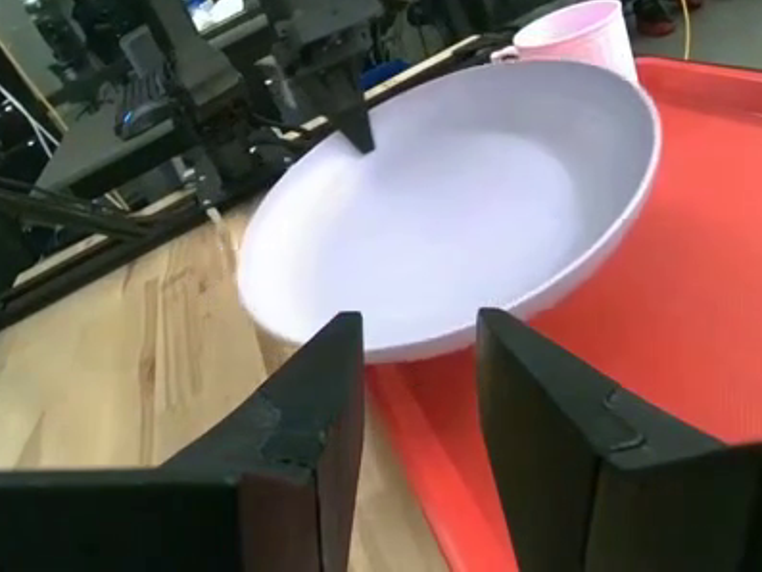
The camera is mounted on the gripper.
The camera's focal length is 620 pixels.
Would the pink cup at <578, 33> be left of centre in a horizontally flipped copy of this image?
yes
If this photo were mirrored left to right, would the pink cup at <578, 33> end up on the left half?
yes
